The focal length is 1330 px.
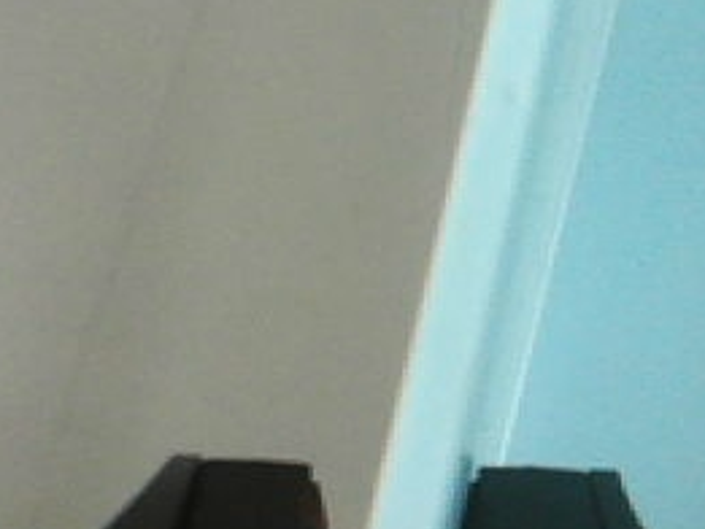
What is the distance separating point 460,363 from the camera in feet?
0.368

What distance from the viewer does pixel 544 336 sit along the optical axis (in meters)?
0.226

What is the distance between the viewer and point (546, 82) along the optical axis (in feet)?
0.417

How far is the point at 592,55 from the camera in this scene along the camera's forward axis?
241 millimetres

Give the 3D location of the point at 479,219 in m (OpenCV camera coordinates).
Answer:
(0.012, -0.004, 0.122)

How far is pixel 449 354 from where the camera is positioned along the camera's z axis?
112 mm

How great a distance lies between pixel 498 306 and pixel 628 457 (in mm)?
82

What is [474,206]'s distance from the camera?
123 mm

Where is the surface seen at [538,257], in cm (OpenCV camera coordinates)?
(3.2, -0.1, 22.9)

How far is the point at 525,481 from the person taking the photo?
11.3 centimetres

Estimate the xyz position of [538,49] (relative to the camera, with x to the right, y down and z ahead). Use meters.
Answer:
(0.018, -0.021, 0.128)

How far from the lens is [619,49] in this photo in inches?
9.42

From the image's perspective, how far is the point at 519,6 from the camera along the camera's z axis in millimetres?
130
